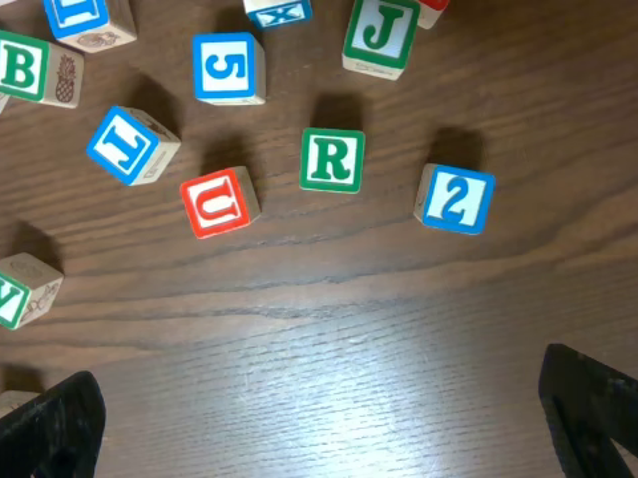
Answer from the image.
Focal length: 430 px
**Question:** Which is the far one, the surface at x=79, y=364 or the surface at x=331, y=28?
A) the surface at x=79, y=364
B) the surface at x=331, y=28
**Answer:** A) the surface at x=79, y=364

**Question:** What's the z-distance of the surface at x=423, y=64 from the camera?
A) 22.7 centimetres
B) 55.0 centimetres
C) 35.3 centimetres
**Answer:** A) 22.7 centimetres

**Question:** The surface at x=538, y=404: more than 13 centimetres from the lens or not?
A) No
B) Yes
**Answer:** B) Yes

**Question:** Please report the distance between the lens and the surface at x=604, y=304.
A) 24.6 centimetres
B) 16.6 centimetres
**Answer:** A) 24.6 centimetres

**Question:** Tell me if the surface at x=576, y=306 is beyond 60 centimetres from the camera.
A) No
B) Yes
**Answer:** A) No

